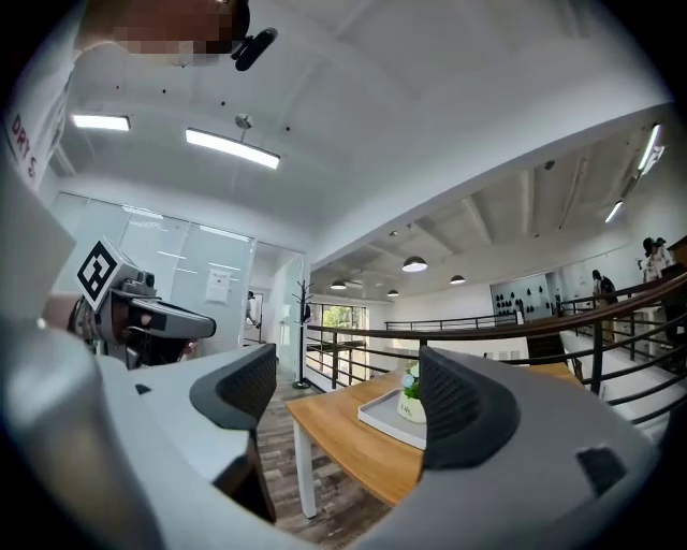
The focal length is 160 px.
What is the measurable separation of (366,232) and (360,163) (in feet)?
4.578

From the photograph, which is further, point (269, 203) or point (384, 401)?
point (269, 203)

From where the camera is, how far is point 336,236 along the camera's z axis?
2.601 metres

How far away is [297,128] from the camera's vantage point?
1945 millimetres

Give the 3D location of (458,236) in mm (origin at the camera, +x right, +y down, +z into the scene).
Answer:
(3808, -1166, 4756)

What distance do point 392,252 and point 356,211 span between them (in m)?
3.949

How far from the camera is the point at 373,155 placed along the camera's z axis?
7.172ft

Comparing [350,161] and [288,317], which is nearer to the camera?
[350,161]

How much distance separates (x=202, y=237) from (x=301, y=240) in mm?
1724

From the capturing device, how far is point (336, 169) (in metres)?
2.702

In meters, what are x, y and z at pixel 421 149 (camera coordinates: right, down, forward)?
(0.853, -1.370, 1.479)

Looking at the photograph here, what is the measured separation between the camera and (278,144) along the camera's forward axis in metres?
2.155

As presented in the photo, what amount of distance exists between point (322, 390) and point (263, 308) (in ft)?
10.294

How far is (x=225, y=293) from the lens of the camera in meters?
2.093

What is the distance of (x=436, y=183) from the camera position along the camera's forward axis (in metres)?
1.289

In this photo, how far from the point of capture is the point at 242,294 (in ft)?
7.358

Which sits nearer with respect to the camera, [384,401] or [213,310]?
[384,401]

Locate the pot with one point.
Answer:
(410,401)
